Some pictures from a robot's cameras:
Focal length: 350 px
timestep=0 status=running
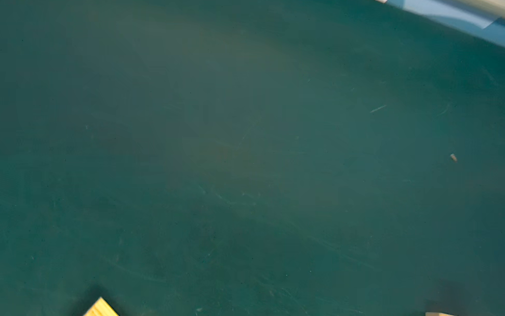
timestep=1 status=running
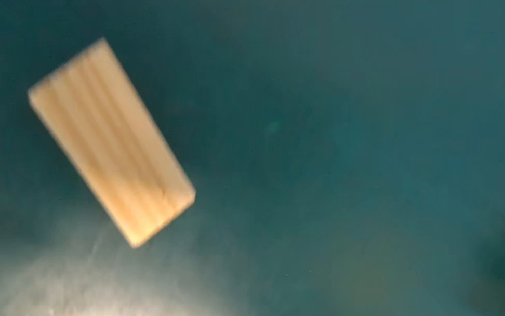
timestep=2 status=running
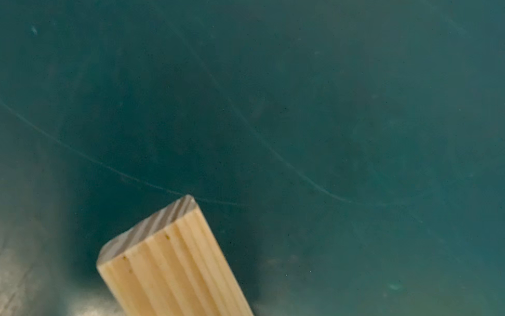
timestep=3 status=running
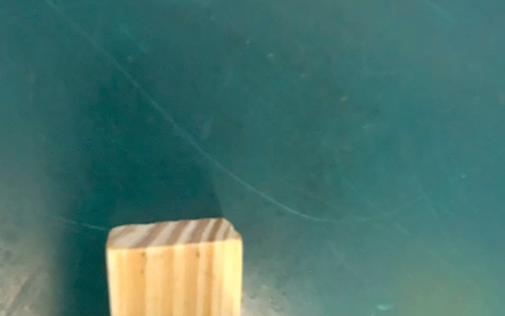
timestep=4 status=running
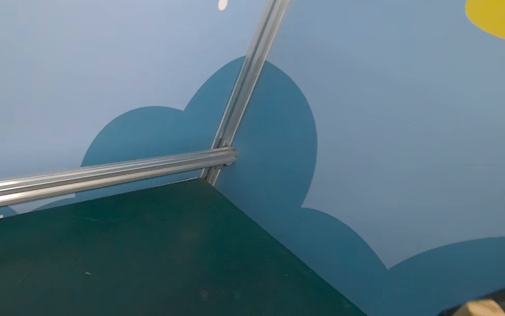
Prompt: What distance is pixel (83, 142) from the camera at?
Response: 61 cm.

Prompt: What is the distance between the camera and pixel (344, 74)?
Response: 78 cm.

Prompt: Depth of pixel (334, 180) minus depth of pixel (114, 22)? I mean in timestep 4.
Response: 26 cm.

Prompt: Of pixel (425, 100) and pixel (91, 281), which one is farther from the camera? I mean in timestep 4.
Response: Pixel (425, 100).

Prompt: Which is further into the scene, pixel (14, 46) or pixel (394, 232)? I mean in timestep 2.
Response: Pixel (394, 232).

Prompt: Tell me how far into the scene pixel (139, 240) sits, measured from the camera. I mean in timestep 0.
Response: 26 cm.

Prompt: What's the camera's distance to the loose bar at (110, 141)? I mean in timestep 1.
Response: 11 cm.

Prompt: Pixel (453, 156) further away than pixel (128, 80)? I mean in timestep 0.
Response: Yes.

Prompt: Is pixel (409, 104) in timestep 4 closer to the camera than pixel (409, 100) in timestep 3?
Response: No.

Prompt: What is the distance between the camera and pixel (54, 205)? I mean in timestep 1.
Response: 11 cm.

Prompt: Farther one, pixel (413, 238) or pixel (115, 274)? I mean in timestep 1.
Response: Pixel (413, 238).

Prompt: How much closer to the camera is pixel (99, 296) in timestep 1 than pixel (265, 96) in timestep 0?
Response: 22 cm.

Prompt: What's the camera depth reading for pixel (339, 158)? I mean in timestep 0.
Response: 37 cm.

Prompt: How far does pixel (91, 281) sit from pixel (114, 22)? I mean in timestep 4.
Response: 39 cm.

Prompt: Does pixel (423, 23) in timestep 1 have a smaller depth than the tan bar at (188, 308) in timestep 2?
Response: No.

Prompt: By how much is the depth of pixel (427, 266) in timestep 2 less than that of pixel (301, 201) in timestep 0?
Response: 20 cm.

